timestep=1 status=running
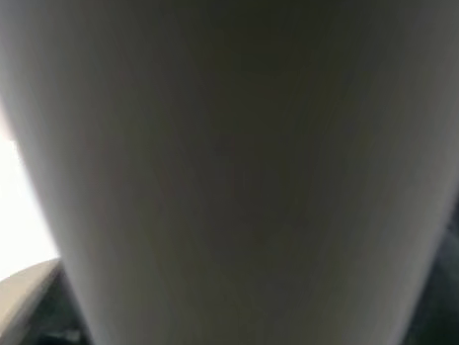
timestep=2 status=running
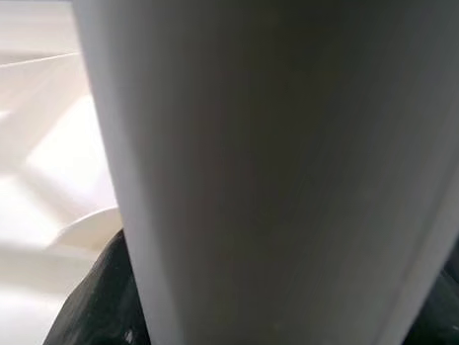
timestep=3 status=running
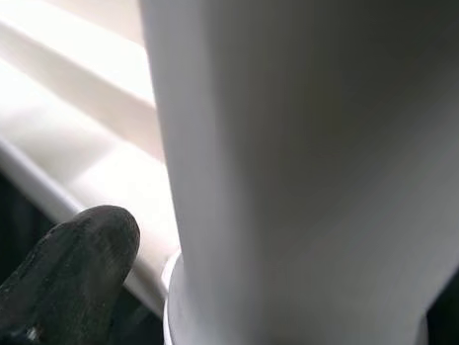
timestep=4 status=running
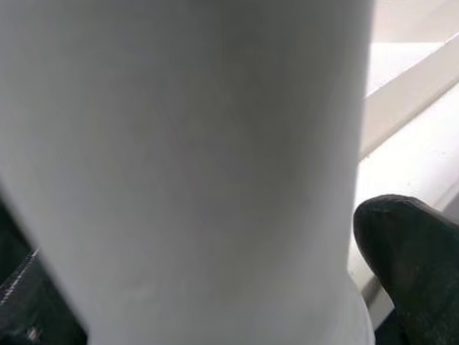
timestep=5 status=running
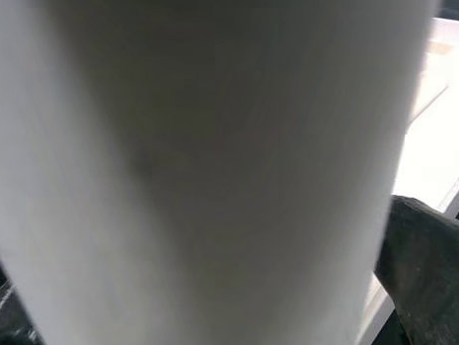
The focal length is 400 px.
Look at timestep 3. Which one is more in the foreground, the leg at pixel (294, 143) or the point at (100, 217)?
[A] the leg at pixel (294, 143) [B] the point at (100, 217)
A
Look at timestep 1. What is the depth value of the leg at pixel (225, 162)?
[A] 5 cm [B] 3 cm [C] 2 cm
A
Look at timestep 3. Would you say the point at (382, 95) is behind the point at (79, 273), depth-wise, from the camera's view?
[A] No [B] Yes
A
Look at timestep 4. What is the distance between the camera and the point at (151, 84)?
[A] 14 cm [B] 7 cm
B
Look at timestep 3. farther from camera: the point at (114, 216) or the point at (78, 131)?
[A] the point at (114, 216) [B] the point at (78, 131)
B
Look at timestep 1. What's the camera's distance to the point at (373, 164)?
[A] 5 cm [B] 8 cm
A
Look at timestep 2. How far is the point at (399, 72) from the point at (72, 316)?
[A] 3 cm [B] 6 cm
B
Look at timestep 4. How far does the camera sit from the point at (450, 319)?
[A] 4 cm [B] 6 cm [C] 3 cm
B
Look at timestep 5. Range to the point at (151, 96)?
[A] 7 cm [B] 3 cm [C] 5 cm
C
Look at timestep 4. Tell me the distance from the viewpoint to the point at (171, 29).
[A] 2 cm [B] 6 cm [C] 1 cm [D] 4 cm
B
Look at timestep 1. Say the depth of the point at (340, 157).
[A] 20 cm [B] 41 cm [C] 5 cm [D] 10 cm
C
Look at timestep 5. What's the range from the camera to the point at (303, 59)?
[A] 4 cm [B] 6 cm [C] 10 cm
A
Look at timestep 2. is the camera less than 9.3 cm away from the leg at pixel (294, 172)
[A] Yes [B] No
A
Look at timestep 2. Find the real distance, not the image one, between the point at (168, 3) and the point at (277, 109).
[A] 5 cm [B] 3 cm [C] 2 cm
C
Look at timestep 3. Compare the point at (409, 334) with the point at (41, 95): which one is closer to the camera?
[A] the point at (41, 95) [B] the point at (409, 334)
B
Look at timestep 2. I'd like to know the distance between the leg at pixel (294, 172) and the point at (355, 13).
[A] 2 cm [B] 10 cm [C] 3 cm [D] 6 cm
A
